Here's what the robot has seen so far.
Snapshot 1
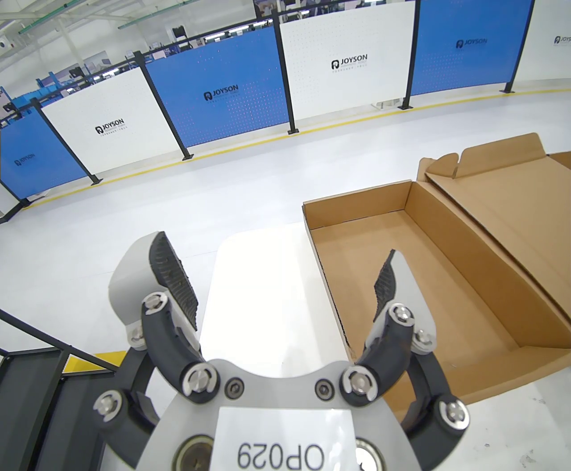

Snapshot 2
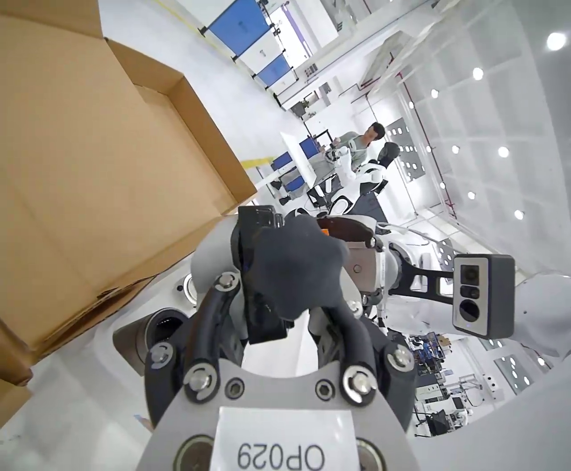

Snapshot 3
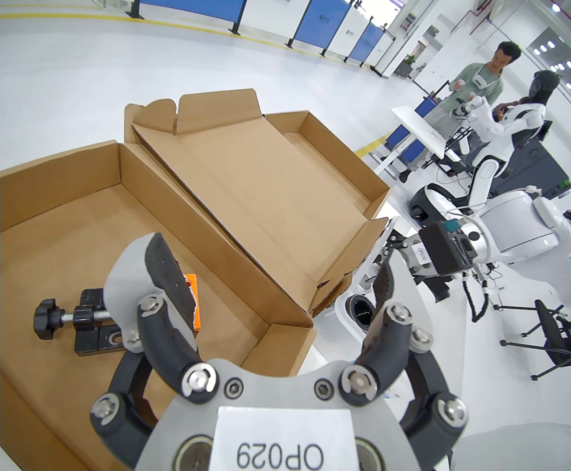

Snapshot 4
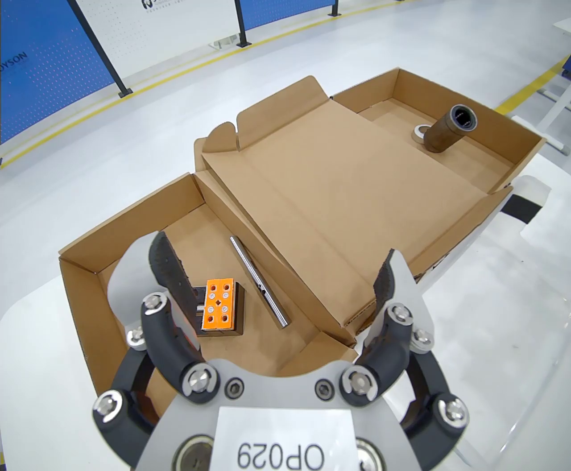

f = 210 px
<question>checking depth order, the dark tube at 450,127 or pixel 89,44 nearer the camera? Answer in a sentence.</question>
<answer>Of the dark tube at 450,127 and pixel 89,44, the lower depth value goes to the dark tube at 450,127.</answer>
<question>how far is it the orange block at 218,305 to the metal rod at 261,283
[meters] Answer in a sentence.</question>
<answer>A straight line from the orange block at 218,305 to the metal rod at 261,283 would be 0.07m long.</answer>
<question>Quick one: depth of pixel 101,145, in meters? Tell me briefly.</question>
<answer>The camera is separated from pixel 101,145 by 1.71m.</answer>
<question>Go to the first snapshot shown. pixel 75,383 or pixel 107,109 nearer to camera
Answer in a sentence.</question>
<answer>Of pixel 75,383 and pixel 107,109, the camera is closer to pixel 75,383.</answer>
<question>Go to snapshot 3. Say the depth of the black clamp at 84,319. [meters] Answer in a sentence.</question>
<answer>Seen from the camera, the black clamp at 84,319 lies at a depth of 0.17m.</answer>
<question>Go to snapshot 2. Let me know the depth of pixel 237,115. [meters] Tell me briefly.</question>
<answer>Pixel 237,115 is at a depth of 3.41m.</answer>
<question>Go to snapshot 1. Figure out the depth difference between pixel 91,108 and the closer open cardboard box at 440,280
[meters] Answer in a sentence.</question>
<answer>The range offset of pixel 91,108 beyond the open cardboard box at 440,280 is 2.07m.</answer>
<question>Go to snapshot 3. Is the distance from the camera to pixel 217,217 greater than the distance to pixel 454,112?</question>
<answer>No</answer>
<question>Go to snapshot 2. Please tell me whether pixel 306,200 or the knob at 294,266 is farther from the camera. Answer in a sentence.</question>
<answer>Of pixel 306,200 and the knob at 294,266, the one farther from the camera is pixel 306,200.</answer>
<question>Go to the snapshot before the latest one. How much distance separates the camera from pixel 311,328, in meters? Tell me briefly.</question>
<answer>Pixel 311,328 lies at roughly 0.23m from the camera.</answer>
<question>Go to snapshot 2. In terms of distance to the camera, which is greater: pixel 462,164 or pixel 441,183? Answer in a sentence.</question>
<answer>Of pixel 462,164 and pixel 441,183, the more remote from the camera is pixel 441,183.</answer>
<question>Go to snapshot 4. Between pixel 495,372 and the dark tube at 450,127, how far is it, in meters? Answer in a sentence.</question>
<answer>The distance from the dark tube at 450,127 to pixel 495,372 is 0.36m.</answer>
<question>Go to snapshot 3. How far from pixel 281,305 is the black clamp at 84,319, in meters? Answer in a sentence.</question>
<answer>The real-world distance between the black clamp at 84,319 and pixel 281,305 is approximately 0.19m.</answer>
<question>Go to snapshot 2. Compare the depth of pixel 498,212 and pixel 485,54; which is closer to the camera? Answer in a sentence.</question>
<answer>Comparing how far pixel 498,212 and pixel 485,54 are from the camera, the nearer is pixel 485,54.</answer>
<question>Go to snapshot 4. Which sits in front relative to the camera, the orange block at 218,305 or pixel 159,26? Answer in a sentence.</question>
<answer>Measured from the camera, the closer of the orange block at 218,305 and pixel 159,26 is the orange block at 218,305.</answer>
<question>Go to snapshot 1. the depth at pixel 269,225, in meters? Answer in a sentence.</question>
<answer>Seen from the camera, pixel 269,225 lies at a depth of 1.58m.</answer>
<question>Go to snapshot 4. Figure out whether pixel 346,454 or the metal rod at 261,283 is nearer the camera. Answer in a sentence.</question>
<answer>Between the metal rod at 261,283 and pixel 346,454, the one closer to the camera is pixel 346,454.</answer>
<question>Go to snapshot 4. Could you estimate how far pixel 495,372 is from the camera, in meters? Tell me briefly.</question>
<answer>In camera coordinates, pixel 495,372 has a depth of 0.22m.</answer>
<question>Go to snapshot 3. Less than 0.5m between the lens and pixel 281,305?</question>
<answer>Yes</answer>
